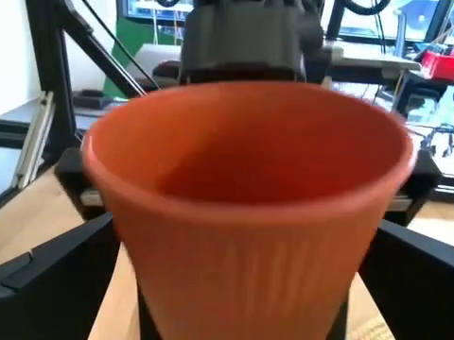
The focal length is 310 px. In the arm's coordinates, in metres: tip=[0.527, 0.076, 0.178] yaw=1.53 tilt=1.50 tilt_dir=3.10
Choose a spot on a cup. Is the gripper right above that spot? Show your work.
Cup: at (250, 193)
Going straight down, the gripper lands: below the image
Offset right in the image ≈ 0.004 m
Offset up in the image ≈ 0.004 m
Image right, in the arm's axes = (cos(yaw), sin(yaw)) = (cos(1.53), sin(1.53)) = (0.041, 0.999)
Image up, in the arm's axes = (-sin(yaw), cos(yaw)) = (-0.999, 0.041)
Move = offset right * image right + offset up * image up = 0.004 * (0.041, 0.999) + 0.004 * (-0.999, 0.041) = (-0.004, 0.004) m
Goal = tip + move = (0.527, 0.076) + (-0.004, 0.004) = (0.523, 0.080) m
Length of the move = sqrt((-0.004)^2 + 0.004^2) = 0.006 m
Lined up (within 0.02 m)? 0.006 < 0.02, so yes
